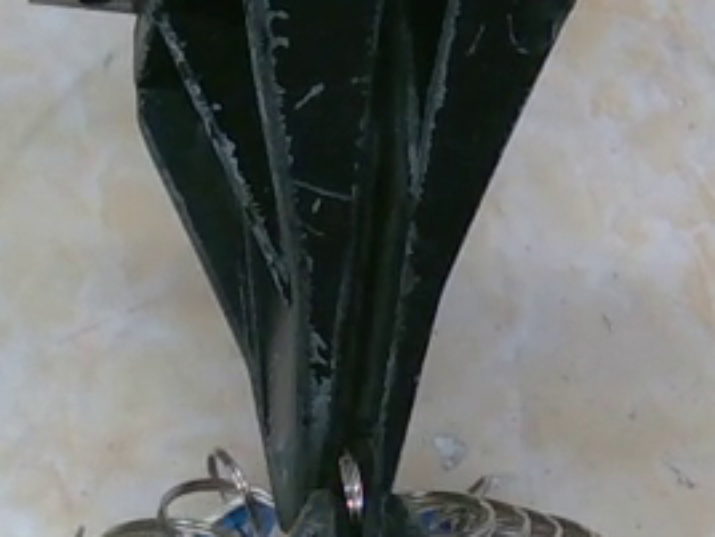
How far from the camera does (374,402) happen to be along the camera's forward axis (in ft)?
0.48

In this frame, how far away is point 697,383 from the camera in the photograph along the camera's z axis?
0.29 meters

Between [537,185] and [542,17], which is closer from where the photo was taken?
[542,17]

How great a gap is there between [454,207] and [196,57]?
0.05 m

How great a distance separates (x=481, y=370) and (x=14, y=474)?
4.75 inches

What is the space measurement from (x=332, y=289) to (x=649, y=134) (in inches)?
8.33

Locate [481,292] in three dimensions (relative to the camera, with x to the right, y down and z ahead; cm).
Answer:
(3.4, 0.7, 28.9)

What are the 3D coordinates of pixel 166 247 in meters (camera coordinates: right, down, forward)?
(-0.050, -0.005, 0.277)

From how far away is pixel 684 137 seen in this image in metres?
0.33

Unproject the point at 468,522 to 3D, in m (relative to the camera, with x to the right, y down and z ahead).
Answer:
(0.018, 0.042, 0.170)

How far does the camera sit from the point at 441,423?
27.0 centimetres

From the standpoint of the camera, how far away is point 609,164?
1.035 feet

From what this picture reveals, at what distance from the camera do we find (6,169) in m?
0.28

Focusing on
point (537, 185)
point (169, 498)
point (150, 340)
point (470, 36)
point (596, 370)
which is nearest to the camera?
point (470, 36)

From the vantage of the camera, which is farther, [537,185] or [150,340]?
[537,185]

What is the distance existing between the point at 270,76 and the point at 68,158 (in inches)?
6.65

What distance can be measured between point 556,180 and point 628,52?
0.06m

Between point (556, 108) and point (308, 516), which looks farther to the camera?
point (556, 108)

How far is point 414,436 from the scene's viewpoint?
0.876 feet

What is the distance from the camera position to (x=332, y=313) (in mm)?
139

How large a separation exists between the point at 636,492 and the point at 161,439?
125mm

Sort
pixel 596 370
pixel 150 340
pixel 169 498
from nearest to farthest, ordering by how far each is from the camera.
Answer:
pixel 169 498 → pixel 150 340 → pixel 596 370

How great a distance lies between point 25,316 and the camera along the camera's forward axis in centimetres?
26.1
